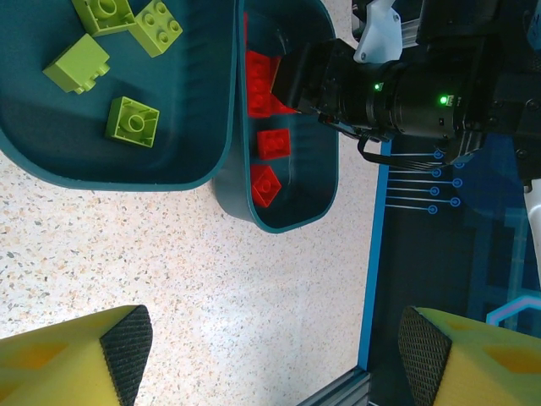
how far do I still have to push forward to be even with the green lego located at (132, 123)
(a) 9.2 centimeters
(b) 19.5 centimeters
(b)
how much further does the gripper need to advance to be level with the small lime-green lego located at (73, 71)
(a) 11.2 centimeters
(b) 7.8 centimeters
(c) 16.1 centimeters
(c)
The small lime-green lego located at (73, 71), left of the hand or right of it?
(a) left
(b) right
(a)
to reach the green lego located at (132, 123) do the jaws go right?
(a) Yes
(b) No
(b)
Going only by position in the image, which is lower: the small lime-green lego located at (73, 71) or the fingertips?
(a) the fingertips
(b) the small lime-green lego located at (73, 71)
(a)
